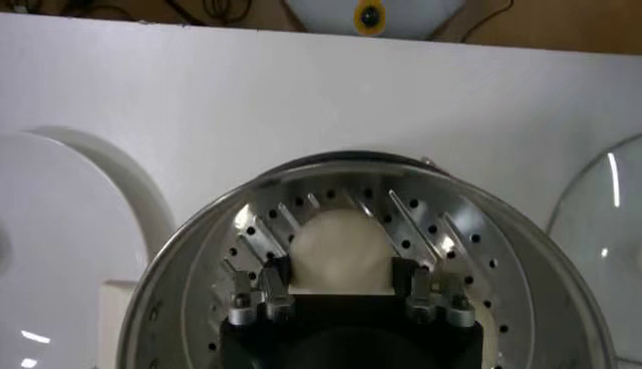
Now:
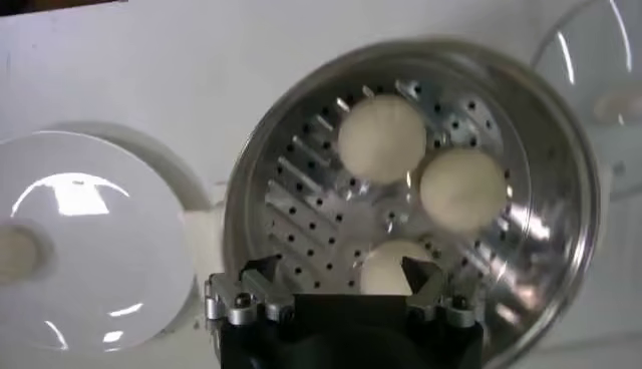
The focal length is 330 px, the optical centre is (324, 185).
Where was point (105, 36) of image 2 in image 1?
[125, 56]
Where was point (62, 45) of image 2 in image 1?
[82, 53]
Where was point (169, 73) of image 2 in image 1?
[172, 111]
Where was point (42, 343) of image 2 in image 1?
out of view
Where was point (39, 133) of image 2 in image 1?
[28, 127]
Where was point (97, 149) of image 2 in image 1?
[76, 161]
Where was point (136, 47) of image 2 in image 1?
[150, 76]
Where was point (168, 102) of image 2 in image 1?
[161, 138]
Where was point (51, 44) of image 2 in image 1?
[72, 49]
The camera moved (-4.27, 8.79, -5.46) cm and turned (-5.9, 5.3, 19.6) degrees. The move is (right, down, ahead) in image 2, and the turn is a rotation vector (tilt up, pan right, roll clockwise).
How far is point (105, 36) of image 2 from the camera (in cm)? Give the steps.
Match in image 1: (125, 56)
Lens distortion: small
Without the rotation = (125, 56) rotated by (5.9, -5.3, -19.6) degrees = (30, 95)
Parallax in x = 30 − 105 = -75 px
Pixels from centre = 30 − 324 = -294 px
Depth = (focal length × move right − pixels from centre × move ahead) ÷ parallax = (330 × (-4.27) − (-294) × (-5.46)) ÷ (-75) = (-1409.1 − 1605.24) ÷ (-75) = -3014.34 ÷ (-75) = 40.2 cm
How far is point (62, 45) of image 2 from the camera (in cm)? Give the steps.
Match in image 1: (82, 53)
Lens distortion: small
Without the rotation = (82, 53) rotated by (5.9, -5.3, -19.6) degrees = (-20, 107)
Parallax in x = -20 − 62 = -82 px
Pixels from centre = -20 − 324 = -344 px
Depth = (focal length × move right − pixels from centre × move ahead) ÷ parallax = (330 × (-4.27) − (-344) × (-5.46)) ÷ (-82) = (-1409.1 − 1878.24) ÷ (-82) = -3287.34 ÷ (-82) = 40.1 cm
